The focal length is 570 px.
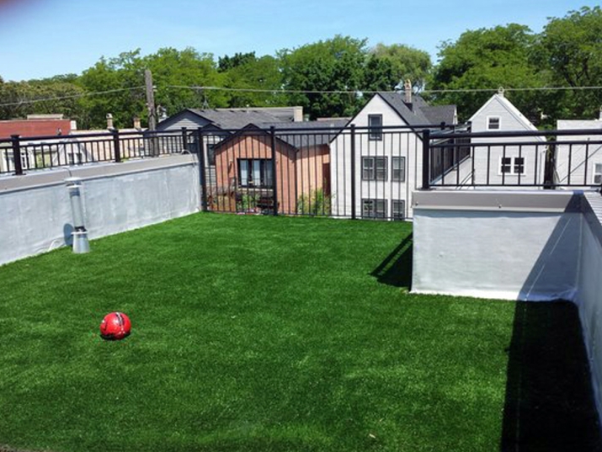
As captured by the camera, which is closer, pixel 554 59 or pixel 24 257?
pixel 24 257

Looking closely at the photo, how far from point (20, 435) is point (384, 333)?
9.13 ft

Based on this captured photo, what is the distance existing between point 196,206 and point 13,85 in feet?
200

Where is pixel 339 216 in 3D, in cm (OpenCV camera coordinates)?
(69, -17, 1019)

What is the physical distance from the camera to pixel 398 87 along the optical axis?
205 feet

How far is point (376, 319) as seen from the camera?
16.8 ft

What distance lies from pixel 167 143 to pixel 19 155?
364 centimetres

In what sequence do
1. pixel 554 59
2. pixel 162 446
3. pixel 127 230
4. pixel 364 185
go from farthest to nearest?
pixel 554 59
pixel 364 185
pixel 127 230
pixel 162 446

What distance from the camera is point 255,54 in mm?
76911

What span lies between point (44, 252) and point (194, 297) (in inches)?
129

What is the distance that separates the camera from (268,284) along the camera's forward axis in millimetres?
6258

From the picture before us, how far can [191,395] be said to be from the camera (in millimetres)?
3888

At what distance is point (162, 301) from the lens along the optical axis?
582cm

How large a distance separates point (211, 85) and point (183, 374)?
5820cm

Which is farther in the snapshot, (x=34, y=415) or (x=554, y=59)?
(x=554, y=59)

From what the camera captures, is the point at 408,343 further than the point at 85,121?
No

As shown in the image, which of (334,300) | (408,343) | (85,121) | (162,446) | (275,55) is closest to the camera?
(162,446)

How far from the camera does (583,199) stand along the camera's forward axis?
16.9 feet

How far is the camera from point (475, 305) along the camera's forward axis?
539 centimetres

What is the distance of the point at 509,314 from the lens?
16.7 feet

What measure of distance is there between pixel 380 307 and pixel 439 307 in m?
0.56

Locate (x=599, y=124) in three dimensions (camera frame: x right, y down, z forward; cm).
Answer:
(1042, -352, 1977)

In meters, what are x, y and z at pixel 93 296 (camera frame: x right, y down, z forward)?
(-2.20, 0.75, 6.05)
